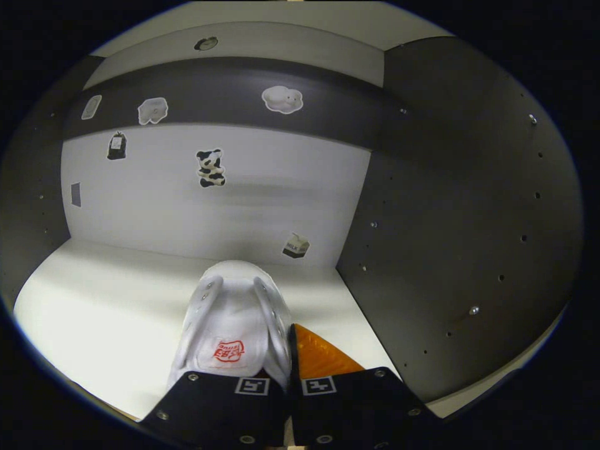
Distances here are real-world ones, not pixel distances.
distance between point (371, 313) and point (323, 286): 8.5 centimetres
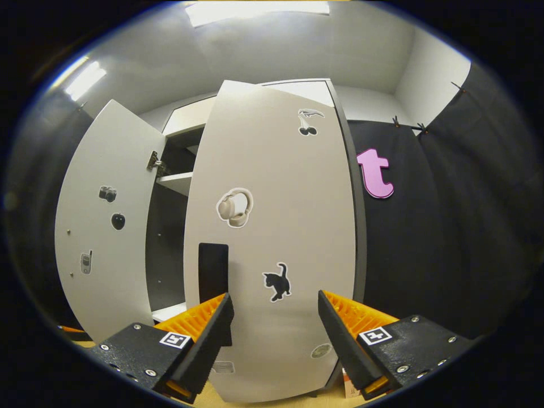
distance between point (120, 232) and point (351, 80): 246.2 centimetres
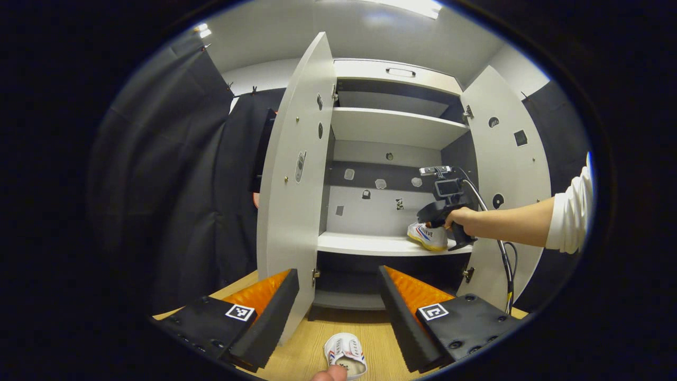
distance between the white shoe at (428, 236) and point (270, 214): 37.8 centimetres
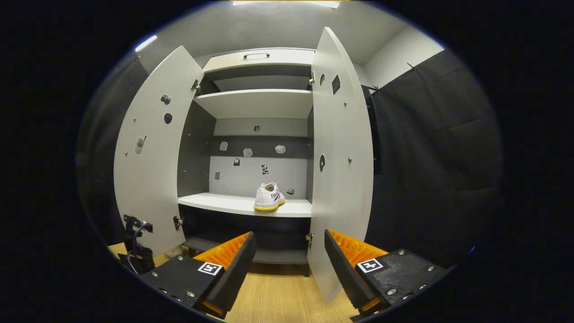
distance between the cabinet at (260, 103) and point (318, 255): 62.6 centimetres
